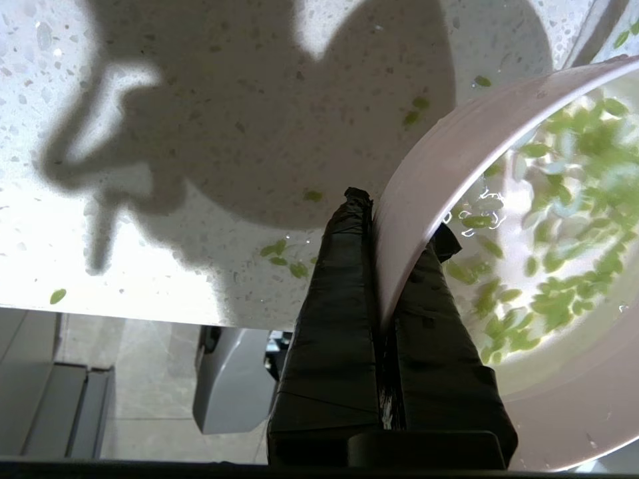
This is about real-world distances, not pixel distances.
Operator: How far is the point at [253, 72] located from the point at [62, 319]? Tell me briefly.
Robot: Straight-line distance, the point at [253, 72] to the point at [62, 319]: 1095mm.
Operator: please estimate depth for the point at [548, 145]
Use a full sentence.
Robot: Looking through the camera, the point at [548, 145] is about 137mm away.
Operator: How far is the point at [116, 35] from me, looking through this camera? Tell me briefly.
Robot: The depth of the point at [116, 35] is 155mm.
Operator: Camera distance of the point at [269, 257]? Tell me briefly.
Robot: Measured from the camera, the point at [269, 257] is 212mm away.
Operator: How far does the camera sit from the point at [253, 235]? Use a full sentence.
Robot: Seen from the camera, the point at [253, 235] lies at a depth of 204mm.
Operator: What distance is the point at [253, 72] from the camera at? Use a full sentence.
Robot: The distance from the camera to the point at [253, 72] is 175mm.
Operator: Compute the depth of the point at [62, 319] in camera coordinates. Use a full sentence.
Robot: Seen from the camera, the point at [62, 319] lies at a depth of 1056mm.
